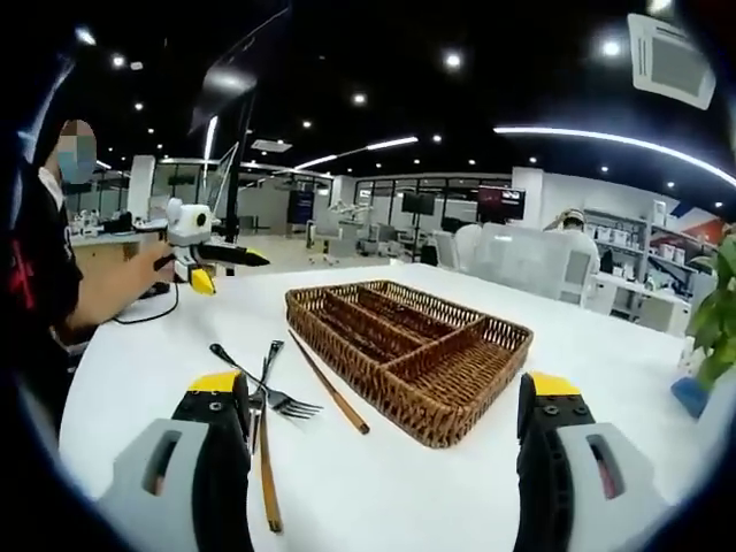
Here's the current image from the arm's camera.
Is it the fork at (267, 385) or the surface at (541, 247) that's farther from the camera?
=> The surface at (541, 247).
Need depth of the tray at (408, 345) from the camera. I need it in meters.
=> Around 0.302 m.
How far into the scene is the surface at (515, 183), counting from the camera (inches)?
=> Around 173.4 in.
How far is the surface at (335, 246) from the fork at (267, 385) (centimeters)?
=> Around 450.6 cm.
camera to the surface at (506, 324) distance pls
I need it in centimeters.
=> Around 35.7 cm.
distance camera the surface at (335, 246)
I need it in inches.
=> Around 183.0 in.
